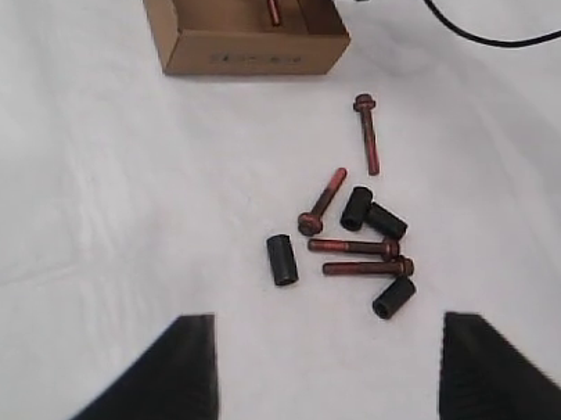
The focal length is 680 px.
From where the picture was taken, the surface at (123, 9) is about 21 in away.
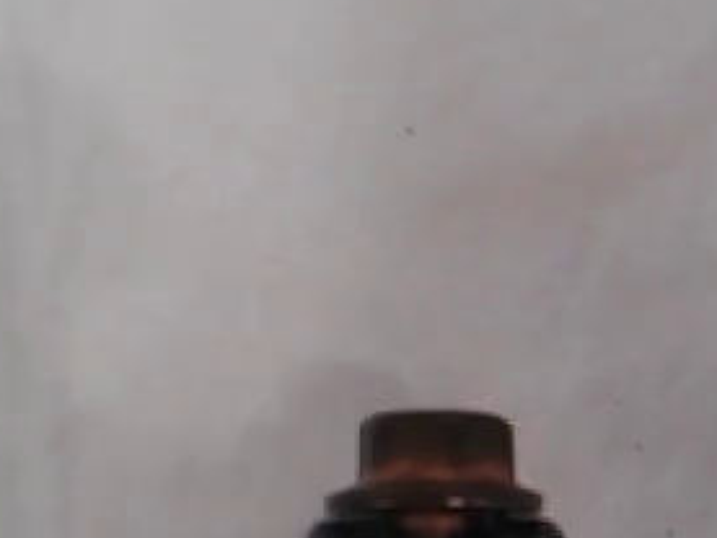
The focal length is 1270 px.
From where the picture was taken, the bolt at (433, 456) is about 4 in away.
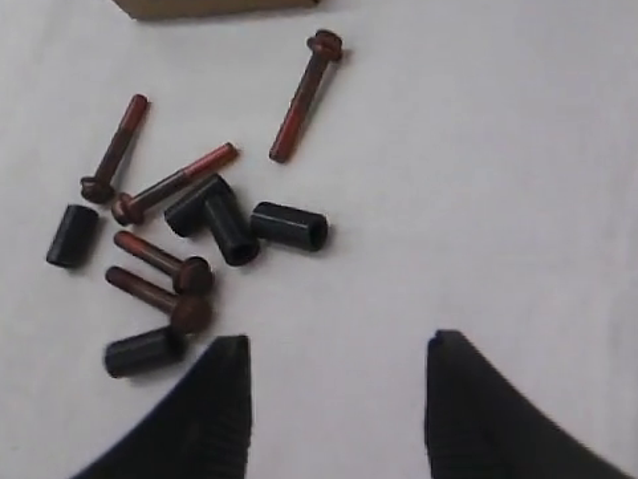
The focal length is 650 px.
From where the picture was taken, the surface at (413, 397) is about 10 in away.
